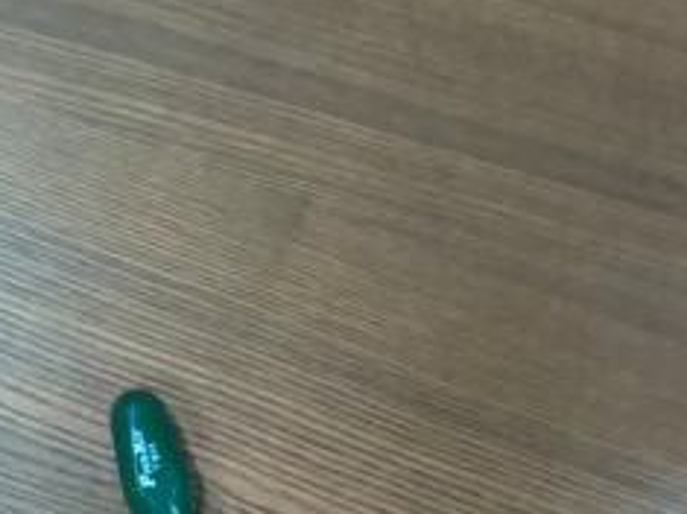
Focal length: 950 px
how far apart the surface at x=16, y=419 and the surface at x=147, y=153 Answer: 0.093 meters.
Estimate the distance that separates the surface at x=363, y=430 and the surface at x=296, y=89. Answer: 0.116 meters.
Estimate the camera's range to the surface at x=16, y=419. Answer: 0.266 meters.
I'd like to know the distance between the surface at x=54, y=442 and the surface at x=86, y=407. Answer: 0.013 meters.
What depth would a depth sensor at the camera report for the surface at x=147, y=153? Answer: 0.302 meters.
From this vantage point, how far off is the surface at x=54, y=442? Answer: 0.267 meters.
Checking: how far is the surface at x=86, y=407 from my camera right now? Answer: 0.272 meters.
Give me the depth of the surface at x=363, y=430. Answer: 0.289 meters.
